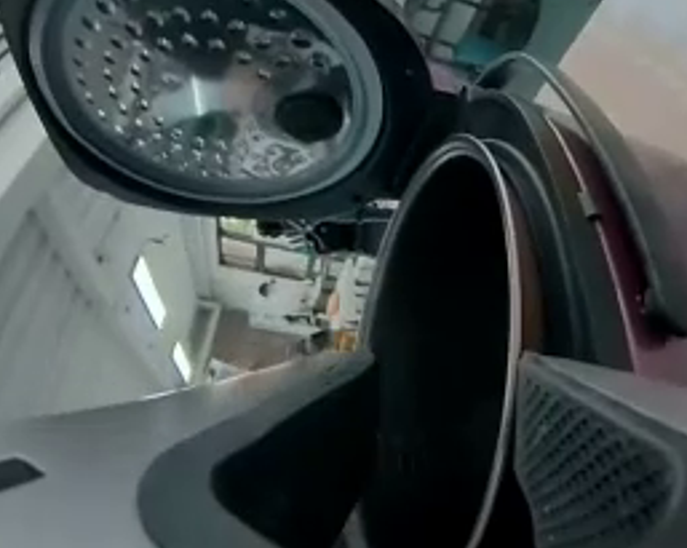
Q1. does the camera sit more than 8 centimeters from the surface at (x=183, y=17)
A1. yes

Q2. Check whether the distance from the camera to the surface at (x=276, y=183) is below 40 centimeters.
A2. yes

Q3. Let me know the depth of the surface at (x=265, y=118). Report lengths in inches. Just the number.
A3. 11

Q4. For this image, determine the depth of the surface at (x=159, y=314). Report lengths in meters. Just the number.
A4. 4.09

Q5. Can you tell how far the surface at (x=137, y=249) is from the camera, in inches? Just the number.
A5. 161

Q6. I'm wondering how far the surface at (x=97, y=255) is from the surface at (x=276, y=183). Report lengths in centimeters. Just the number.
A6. 348

